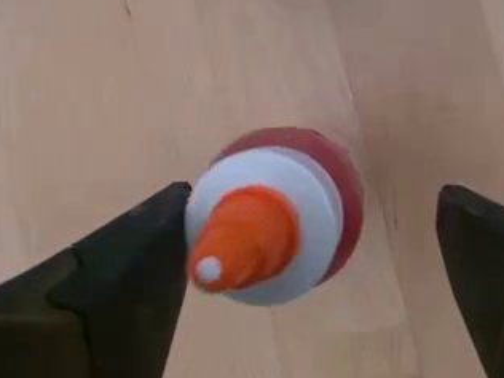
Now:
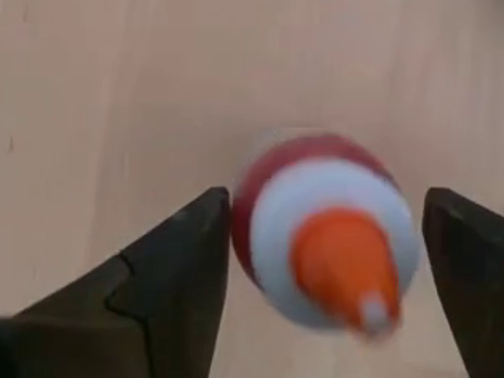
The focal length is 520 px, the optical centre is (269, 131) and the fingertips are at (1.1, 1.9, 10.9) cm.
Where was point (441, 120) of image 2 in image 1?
[273, 103]
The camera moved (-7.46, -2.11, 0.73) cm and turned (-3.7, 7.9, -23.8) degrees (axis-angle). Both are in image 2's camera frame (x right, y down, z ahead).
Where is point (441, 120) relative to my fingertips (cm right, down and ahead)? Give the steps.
Same point in image 1: (273, 103)
Lens distortion: small
Without the rotation = (273, 103) rotated by (3.7, -7.9, 23.8) degrees = (221, 59)
Shift in x = 221 - 441 = -220 px
Pixels from centre = 221 - 269 = -48 px
Depth = (focal length * move right - pixels from centre * move ahead) / shift = (520 * (-7.46) - (-48) * 0.73) / (-220) = (-3879.2 - (-35.04)) / (-220) = -3844.16 / (-220) = 17.5 cm
Right of the camera = (x - centre x) * depth / focal length = (441 - 269) * 17.5 / 520 = 5.8 cm
Down from the camera = (y - centre y) * depth / focal length = (120 - 131) * 17.5 / 520 = -0.4 cm
Offset = (right, down, depth) - fingertips = (5.8, -0.4, 17.5) - (1.1, 1.9, 10.9) = (4.7, -2.3, 6.6) cm
If I closed now, would that point be between the fingertips? no
